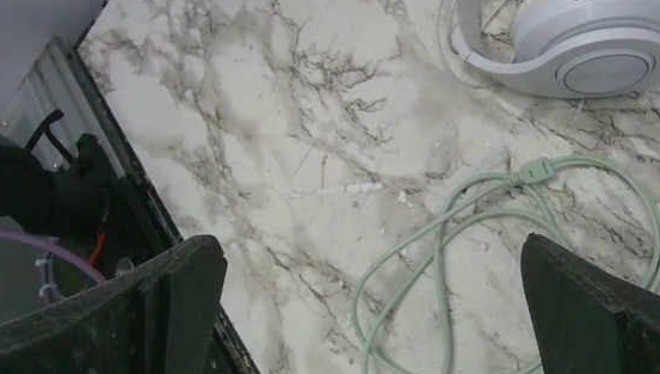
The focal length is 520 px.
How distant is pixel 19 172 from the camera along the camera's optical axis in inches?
18.57

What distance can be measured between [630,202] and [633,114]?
0.170 feet

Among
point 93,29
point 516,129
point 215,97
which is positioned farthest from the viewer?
point 93,29

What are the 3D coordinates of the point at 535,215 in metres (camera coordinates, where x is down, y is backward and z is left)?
(0.017, -0.299, -0.123)

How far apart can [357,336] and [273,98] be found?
0.217 meters

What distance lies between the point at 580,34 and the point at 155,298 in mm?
225

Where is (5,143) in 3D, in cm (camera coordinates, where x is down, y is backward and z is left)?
(-3.7, -47.1, 27.4)

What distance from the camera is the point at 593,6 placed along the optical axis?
0.230 metres

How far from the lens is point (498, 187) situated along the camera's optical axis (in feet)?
1.021

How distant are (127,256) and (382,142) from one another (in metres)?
0.289

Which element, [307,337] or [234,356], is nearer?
[307,337]

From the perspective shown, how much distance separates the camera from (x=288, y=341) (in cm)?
39.6

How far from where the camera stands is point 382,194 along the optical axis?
1.219 ft

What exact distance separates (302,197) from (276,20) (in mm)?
171

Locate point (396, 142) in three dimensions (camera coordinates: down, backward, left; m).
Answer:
(-0.032, -0.373, -0.049)

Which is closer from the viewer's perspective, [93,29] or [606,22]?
[606,22]

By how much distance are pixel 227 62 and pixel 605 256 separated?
37.2cm

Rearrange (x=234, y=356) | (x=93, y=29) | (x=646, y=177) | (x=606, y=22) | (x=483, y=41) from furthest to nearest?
(x=93, y=29) → (x=234, y=356) → (x=483, y=41) → (x=646, y=177) → (x=606, y=22)

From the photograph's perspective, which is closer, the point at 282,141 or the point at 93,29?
the point at 282,141

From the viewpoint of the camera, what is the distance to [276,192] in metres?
0.432

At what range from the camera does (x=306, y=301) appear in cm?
39.3

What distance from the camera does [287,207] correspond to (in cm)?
42.3

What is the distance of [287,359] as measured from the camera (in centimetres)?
39.4
